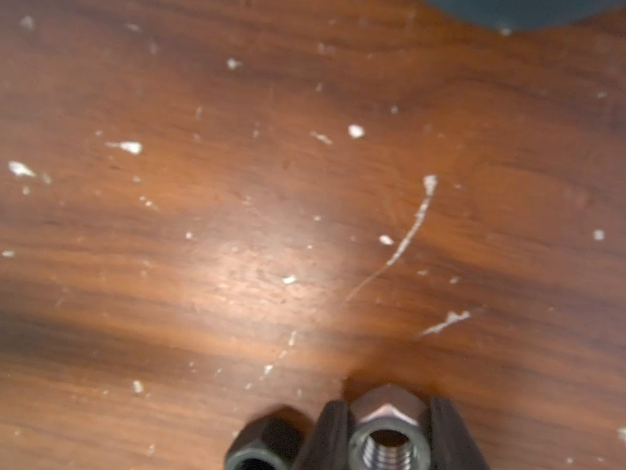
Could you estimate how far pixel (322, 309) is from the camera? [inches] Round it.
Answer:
4
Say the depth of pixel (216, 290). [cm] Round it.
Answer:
11
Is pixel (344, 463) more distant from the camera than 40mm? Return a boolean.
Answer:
true
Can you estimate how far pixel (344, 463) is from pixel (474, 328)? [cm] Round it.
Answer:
5
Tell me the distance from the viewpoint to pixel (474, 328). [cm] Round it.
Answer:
9
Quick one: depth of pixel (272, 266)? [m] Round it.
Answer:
0.10
